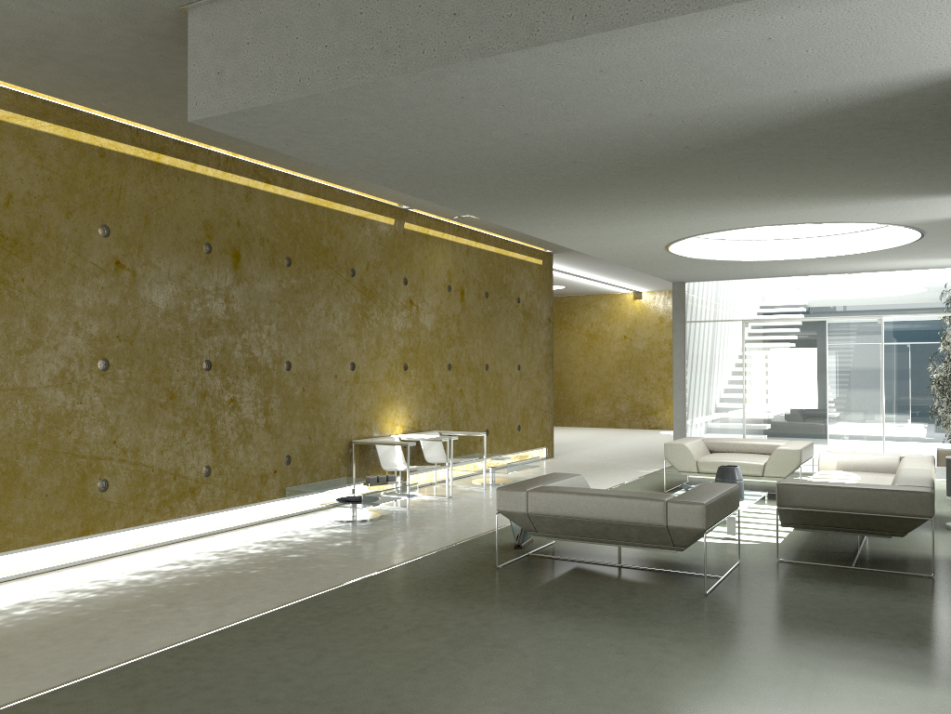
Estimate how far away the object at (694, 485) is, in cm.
789.3
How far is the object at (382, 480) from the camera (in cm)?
799.5
